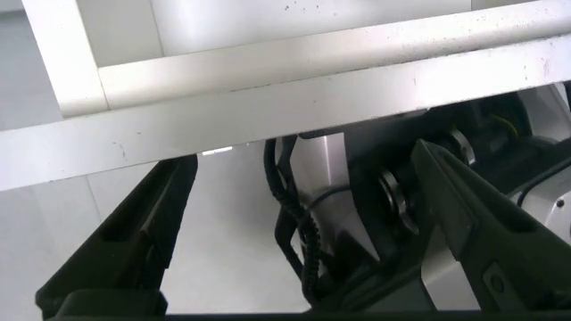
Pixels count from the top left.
Input: whats closer to the camera point 448,265 or point 222,234
Output: Point 448,265.
Input: Kindly provide the distance between point 406,291 and point 442,266.
Output: 1.2 in.
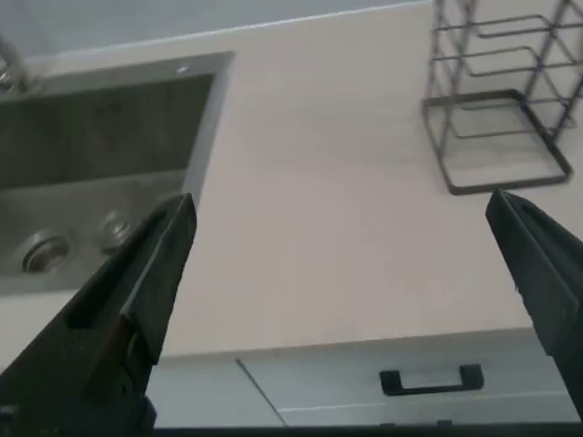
Input: whats closer to the camera point 330,23 or point 23,277
Output: Point 23,277.
Input: Kindly provide the distance between point 330,23 and point 284,75.
Output: 6.9 in.
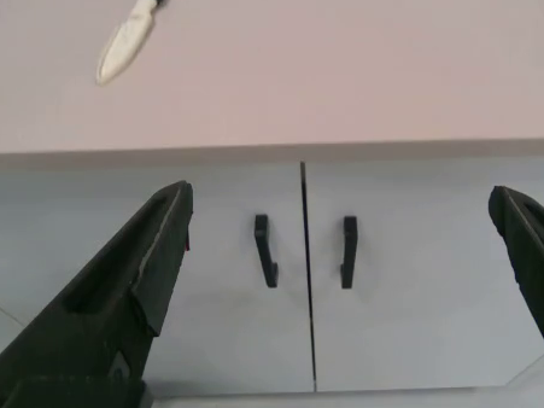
Input: whats closer to the camera point 395,149 or point 445,328
Output: Point 395,149.
Input: Kindly provide the distance between point 221,69 and point 1,179.
Output: 7.3 in.
